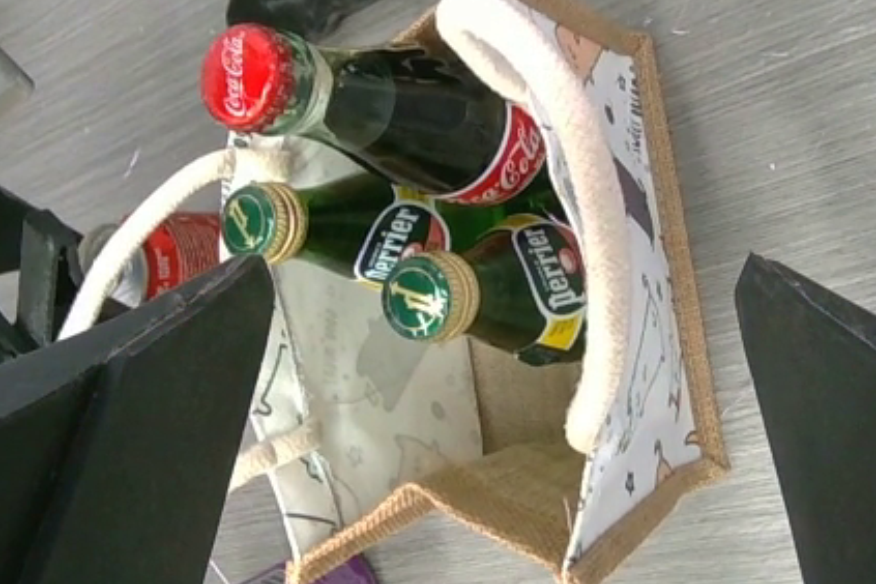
The straight-line distance between the gripper tips and the bag at pixel (520, 487) is 0.19 metres.
